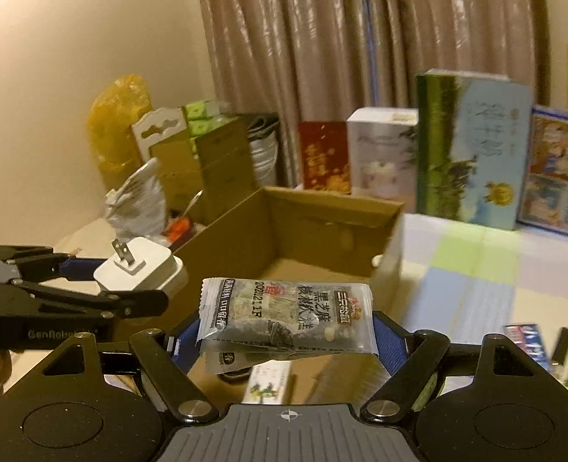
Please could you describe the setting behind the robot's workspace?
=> Indoors, with a plain wall and closed curtains
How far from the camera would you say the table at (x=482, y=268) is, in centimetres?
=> 43.3 cm.
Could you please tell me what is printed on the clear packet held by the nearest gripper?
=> Dark Asian characters and red markings
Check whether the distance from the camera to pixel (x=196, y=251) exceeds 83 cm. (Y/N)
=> N.
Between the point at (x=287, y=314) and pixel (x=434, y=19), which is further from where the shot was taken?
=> Pixel (x=434, y=19).
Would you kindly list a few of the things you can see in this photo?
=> Robot grippers, a packet, a white plug, an open cardboard box, upright boxes, a yellow bag, curtains
